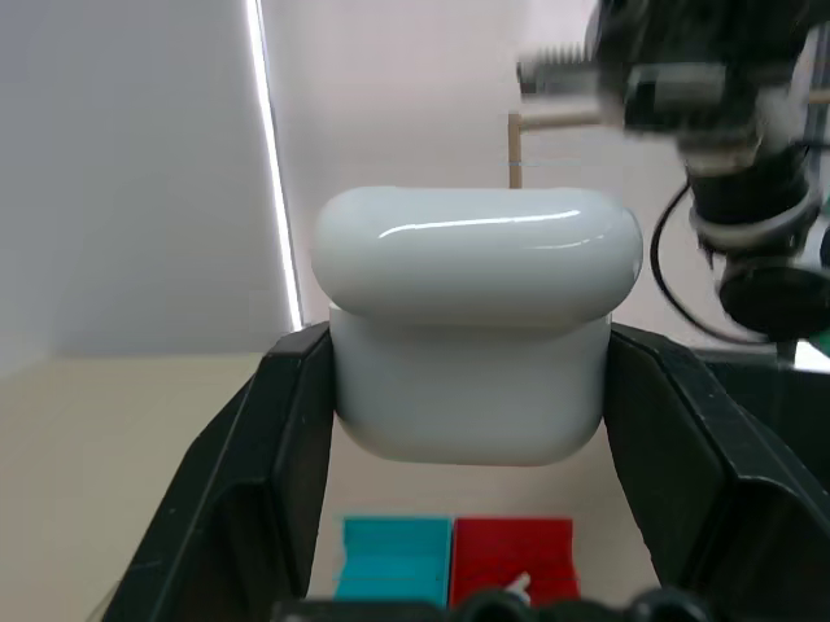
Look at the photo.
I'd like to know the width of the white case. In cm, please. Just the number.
4.8
